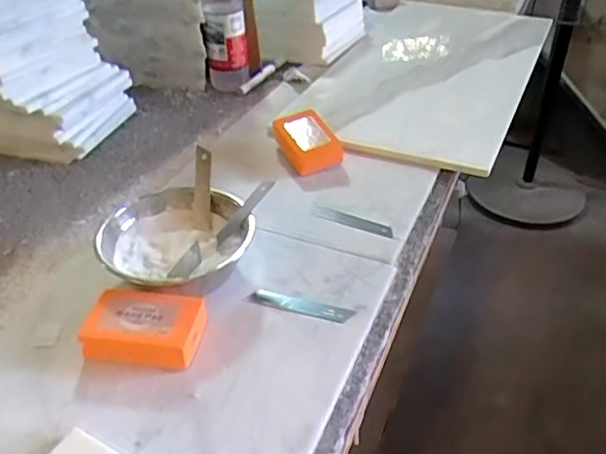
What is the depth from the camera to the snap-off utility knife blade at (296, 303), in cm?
56.3
